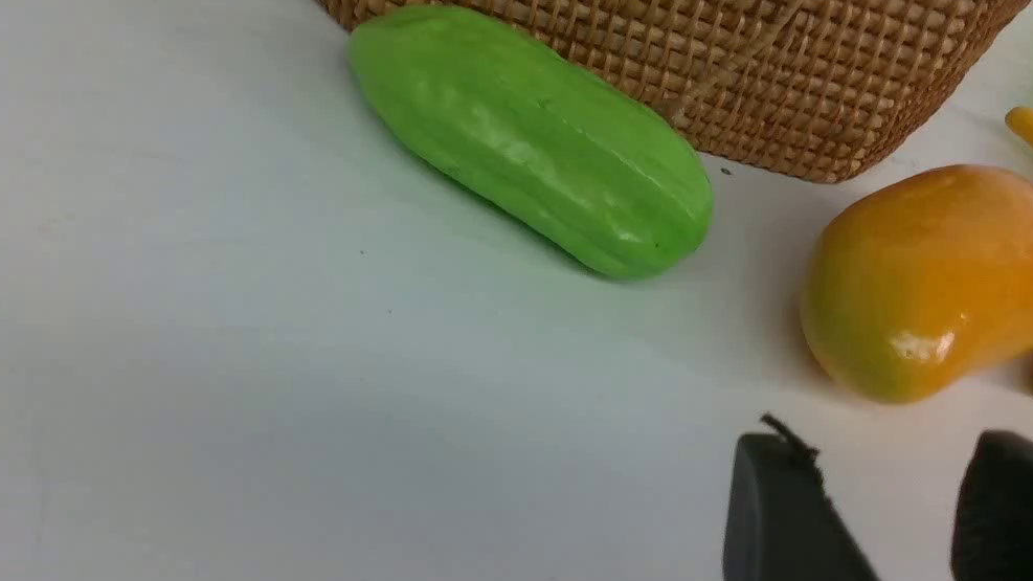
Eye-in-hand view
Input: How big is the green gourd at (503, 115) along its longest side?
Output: 12.3 centimetres.
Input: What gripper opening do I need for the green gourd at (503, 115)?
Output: 4.8 centimetres.
